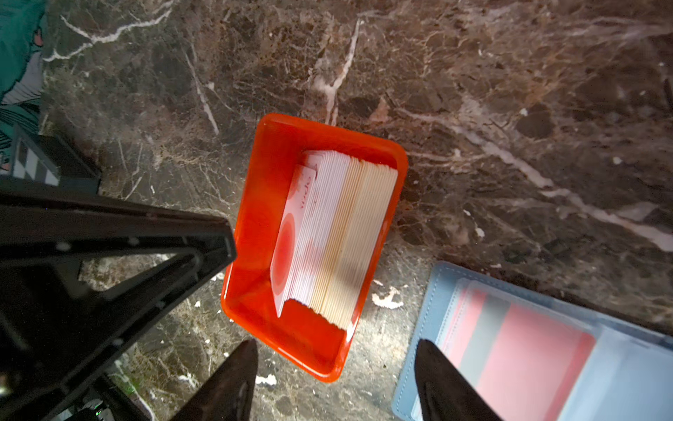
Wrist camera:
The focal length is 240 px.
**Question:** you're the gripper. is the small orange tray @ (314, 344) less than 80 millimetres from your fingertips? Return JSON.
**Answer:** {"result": true}

